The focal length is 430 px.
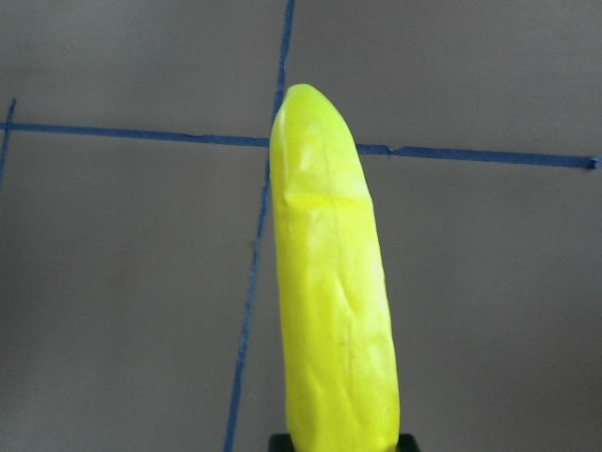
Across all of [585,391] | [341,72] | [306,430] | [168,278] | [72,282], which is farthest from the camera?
[72,282]

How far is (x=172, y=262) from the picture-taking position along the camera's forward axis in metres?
0.49

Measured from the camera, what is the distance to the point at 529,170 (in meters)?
0.39

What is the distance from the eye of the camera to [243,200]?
474 millimetres

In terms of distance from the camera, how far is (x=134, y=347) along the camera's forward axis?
1.639 feet

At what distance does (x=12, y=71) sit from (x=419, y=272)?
61.0 cm

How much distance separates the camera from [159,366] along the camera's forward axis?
48.7cm

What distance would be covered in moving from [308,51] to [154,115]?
0.657 ft

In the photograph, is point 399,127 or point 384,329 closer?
point 384,329

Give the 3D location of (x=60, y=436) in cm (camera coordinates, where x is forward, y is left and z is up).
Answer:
(52.1, 29.0, -25.5)

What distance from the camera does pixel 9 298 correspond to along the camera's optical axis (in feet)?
1.86

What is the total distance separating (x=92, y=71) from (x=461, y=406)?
0.57 m

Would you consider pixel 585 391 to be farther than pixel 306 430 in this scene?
Yes

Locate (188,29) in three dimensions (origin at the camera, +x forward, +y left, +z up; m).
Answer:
(0.519, 0.136, 0.232)

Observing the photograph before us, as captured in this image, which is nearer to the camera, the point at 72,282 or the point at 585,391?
the point at 585,391

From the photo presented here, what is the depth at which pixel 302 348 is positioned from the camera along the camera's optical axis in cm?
12.2

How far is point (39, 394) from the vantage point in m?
0.54

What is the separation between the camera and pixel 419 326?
0.41 metres

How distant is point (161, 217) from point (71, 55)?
266 millimetres

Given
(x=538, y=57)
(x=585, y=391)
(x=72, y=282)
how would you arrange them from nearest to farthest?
(x=585, y=391) < (x=538, y=57) < (x=72, y=282)

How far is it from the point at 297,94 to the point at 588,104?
13.46 inches

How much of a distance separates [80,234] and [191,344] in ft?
0.67

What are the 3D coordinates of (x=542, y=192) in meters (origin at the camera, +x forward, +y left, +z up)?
(0.383, -0.212, 0.028)
